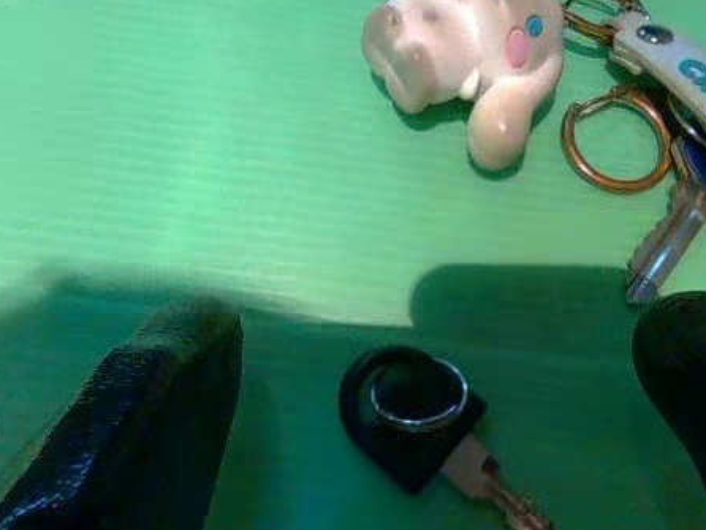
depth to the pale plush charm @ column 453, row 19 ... 11.6 cm.
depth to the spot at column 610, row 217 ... 12.3 cm.
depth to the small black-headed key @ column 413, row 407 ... 10.4 cm.
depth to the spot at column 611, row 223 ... 12.3 cm.
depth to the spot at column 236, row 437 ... 10.7 cm.
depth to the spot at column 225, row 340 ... 9.3 cm.
